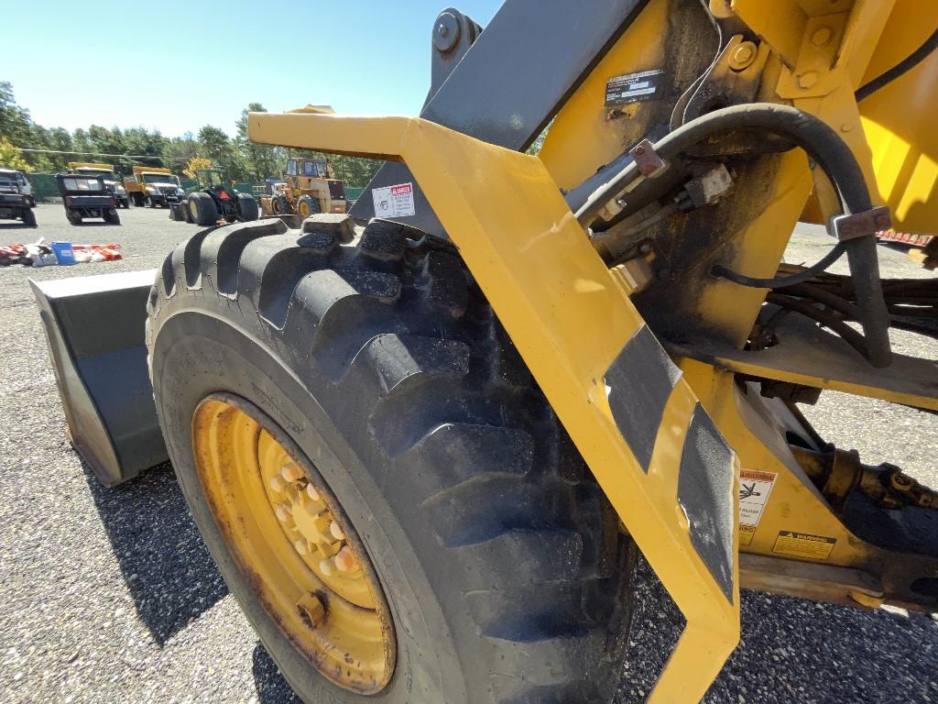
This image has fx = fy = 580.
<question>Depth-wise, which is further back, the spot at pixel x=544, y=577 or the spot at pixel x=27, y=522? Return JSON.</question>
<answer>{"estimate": "spot at pixel x=27, y=522"}</answer>
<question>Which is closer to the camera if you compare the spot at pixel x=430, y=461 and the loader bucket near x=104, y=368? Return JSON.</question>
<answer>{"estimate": "spot at pixel x=430, y=461"}</answer>
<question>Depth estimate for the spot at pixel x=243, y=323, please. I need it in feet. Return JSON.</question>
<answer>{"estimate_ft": 7}</answer>
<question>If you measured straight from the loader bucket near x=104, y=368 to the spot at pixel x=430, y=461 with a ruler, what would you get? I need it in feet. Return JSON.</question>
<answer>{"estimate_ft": 6}</answer>
